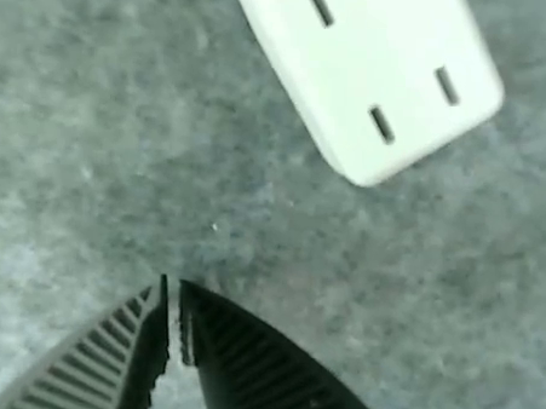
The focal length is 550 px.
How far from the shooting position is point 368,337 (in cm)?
12.7

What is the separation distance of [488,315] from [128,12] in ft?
0.330

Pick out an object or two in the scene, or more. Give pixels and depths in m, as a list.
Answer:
- outlet block [365, 34]: 0.089 m

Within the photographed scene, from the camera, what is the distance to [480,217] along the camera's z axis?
0.395 feet

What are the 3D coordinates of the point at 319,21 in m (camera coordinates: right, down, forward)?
(0.007, -0.029, 0.088)

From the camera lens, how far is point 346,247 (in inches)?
4.73

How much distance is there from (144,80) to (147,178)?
20mm

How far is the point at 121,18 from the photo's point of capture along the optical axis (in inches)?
4.04

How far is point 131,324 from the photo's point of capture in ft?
0.338

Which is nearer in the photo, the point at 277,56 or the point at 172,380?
the point at 277,56

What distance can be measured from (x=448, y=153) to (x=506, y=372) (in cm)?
5.6

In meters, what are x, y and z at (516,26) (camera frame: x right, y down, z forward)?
(0.046, -0.034, 0.109)

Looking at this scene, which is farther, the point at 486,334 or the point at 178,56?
the point at 486,334

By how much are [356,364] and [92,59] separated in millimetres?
89

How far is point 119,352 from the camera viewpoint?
95 mm

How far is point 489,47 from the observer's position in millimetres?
110

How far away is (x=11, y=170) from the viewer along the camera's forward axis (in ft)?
0.360
